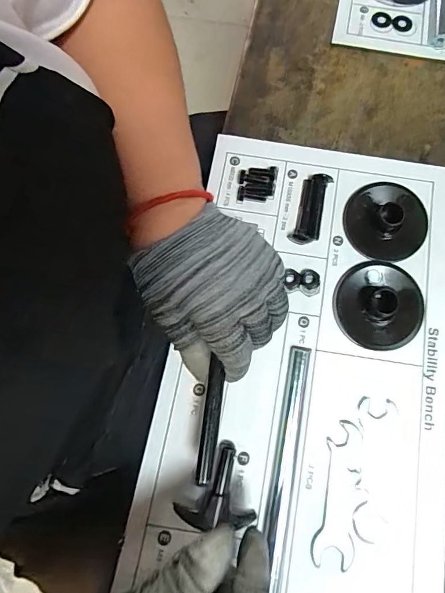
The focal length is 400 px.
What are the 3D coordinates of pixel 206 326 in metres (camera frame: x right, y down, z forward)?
(-0.006, 0.016, 0.265)

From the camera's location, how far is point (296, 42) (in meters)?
0.366

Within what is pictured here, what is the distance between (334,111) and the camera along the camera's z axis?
0.349 metres

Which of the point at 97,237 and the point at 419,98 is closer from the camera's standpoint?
the point at 97,237

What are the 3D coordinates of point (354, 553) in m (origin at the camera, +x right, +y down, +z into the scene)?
(0.099, 0.179, 0.302)

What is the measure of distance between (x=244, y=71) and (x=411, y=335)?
296 mm

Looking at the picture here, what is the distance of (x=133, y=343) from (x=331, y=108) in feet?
0.910

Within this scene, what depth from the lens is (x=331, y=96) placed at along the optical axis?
352 mm

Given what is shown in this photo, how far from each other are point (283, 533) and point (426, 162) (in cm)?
32.1

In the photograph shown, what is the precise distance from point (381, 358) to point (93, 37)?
0.313 m

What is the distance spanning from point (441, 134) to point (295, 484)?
32.7cm

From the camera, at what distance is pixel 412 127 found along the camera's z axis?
1.094 feet

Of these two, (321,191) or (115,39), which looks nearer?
(115,39)

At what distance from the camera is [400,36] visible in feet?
1.114

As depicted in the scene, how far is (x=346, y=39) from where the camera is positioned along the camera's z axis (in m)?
0.351

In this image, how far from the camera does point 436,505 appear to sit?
0.968ft

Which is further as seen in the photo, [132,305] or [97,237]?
[132,305]

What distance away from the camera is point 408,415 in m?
0.305

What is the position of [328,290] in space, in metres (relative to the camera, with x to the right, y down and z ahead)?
(0.092, -0.007, 0.326)

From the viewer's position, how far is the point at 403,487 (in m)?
0.300

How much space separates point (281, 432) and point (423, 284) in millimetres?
164
